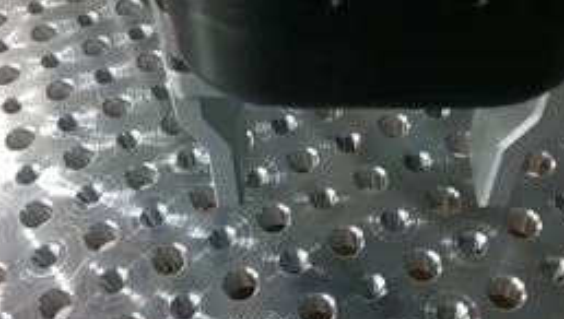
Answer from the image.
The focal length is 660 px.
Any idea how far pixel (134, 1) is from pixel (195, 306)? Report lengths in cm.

11.8 cm

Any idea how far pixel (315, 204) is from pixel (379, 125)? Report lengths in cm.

3.1 cm

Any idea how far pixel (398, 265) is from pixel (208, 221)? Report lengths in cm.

5.1 cm

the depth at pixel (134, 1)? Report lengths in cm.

23.2 cm

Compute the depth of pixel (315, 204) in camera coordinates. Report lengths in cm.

17.8 cm

